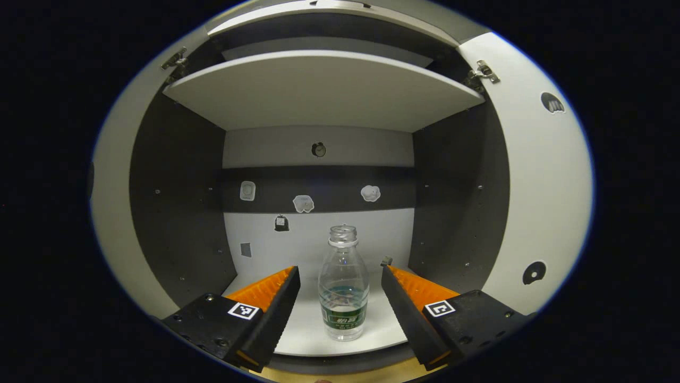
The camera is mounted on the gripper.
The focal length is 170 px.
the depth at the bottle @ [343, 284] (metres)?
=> approximately 0.158 m
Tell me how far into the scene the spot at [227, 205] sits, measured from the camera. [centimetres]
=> approximately 34.1 cm
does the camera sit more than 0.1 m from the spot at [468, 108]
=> yes
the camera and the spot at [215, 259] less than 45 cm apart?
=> yes
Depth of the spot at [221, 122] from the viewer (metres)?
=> approximately 0.275 m
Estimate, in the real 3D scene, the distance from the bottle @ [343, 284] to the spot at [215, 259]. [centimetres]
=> approximately 29.3 cm
